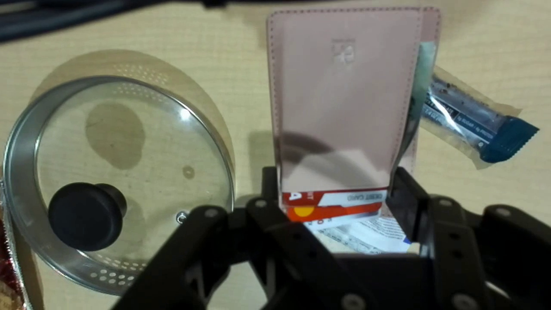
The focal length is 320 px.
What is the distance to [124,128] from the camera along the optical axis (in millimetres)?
297

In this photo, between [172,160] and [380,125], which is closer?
[380,125]

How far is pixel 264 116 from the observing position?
28.9cm

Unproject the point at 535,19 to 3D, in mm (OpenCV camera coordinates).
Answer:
(212, -112, 260)

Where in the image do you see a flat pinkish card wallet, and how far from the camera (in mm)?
(345, 99), 141 mm

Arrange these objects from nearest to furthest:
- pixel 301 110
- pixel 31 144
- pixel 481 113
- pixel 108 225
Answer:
pixel 301 110
pixel 108 225
pixel 481 113
pixel 31 144

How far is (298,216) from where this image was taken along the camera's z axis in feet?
0.53

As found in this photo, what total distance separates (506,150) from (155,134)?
309mm

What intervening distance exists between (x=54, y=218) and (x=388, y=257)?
23.6 cm

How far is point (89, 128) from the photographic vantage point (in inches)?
11.76

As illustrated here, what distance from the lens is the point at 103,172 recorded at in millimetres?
309

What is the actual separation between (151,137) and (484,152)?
29.8cm

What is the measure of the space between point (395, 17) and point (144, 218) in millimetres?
289

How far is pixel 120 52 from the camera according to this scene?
11.09 inches

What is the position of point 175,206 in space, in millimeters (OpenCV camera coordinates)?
(-101, 50, 314)

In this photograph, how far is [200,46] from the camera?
0.910 ft

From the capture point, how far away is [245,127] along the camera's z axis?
293mm

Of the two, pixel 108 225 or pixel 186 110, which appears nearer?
pixel 108 225
